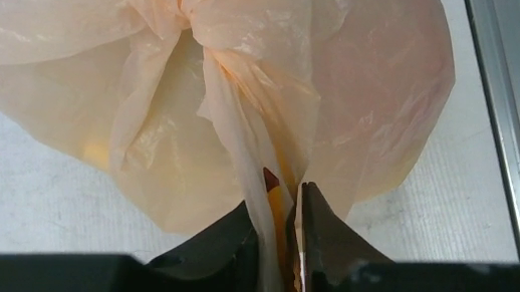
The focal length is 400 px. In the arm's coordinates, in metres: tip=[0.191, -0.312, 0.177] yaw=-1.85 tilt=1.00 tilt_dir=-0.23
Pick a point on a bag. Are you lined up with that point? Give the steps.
Bag: pixel (232, 41)
Where the gripper would land if it went straight down: (316, 189)
Error right in the image ≈ -0.015 m
Error up in the image ≈ 0.047 m
Image right, in the arm's axes = (cos(yaw), sin(yaw)) = (cos(-1.85), sin(-1.85)) = (-0.276, -0.961)
Image up, in the arm's axes = (-sin(yaw), cos(yaw)) = (0.961, -0.276)
Move = error right × image right + error up × image up = -0.015 × (-0.276, -0.961) + 0.047 × (0.961, -0.276) = (0.049, 0.001) m
Target = tip + move = (0.191, -0.312) + (0.049, 0.001) = (0.240, -0.311) m
Length of the move = √(0.049² + 0.001²) = 0.049 m
Lined up (within 0.02 m)? 0.049 ≥ 0.02, so no
